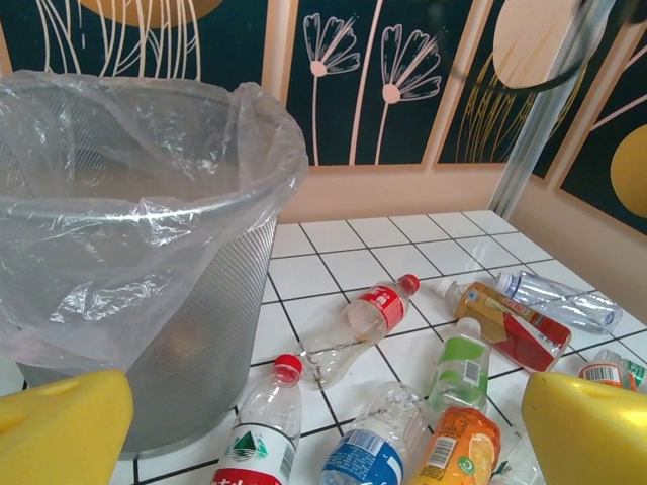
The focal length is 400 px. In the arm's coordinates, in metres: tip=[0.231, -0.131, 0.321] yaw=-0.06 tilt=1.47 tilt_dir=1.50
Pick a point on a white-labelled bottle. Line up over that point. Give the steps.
White-labelled bottle: at (254, 446)
Where the gripper would land: below the picture
Gap right in the picture ≈ -0.016 m
Gap up in the picture ≈ 0.130 m
Picture right, in the arm's axes = (cos(yaw), sin(yaw)) = (cos(-0.06), sin(-0.06)) = (0.998, -0.060)
Picture up, in the arm's axes = (-sin(yaw), cos(yaw)) = (0.060, 0.998)
Move = gap right · picture right + gap up · picture up = -0.016 · (0.998, -0.060) + 0.130 · (0.060, 0.998) = (-0.008, 0.131) m
Goal = tip + move = (0.231, -0.131) + (-0.008, 0.131) = (0.223, 0.000) m
Distance to move = √((-0.008)² + 0.131²) = 0.131 m
Lined up already (within 0.02 m)? 0.131 ≥ 0.02, so no
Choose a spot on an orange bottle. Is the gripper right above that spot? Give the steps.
Orange bottle: at (441, 452)
Where the gripper would land: below the picture
Gap right in the picture ≈ 0.153 m
Gap up in the picture ≈ 0.146 m
Picture right, in the arm's axes = (cos(yaw), sin(yaw)) = (cos(-0.06), sin(-0.06)) = (0.998, -0.060)
Picture up, in the arm's axes = (-sin(yaw), cos(yaw)) = (0.060, 0.998)
Move = gap right · picture right + gap up · picture up = 0.153 · (0.998, -0.060) + 0.146 · (0.060, 0.998) = (0.161, 0.137) m
Goal = tip + move = (0.231, -0.131) + (0.161, 0.137) = (0.392, 0.006) m
Distance to move = √(0.161² + 0.137²) = 0.211 m
Lined up (within 0.02 m)? 0.211 ≥ 0.02, so no
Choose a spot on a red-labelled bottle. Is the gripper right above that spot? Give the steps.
Red-labelled bottle: at (382, 302)
Where the gripper would land: below the picture
Gap right in the picture ≈ 0.119 m
Gap up in the picture ≈ 0.337 m
Picture right, in the arm's axes = (cos(yaw), sin(yaw)) = (cos(-0.06), sin(-0.06)) = (0.998, -0.060)
Picture up, in the arm's axes = (-sin(yaw), cos(yaw)) = (0.060, 0.998)
Move = gap right · picture right + gap up · picture up = 0.119 · (0.998, -0.060) + 0.337 · (0.060, 0.998) = (0.139, 0.329) m
Goal = tip + move = (0.231, -0.131) + (0.139, 0.329) = (0.370, 0.198) m
Distance to move = √(0.139² + 0.329²) = 0.357 m
Lined up (within 0.02 m)? 0.357 ≥ 0.02, so no
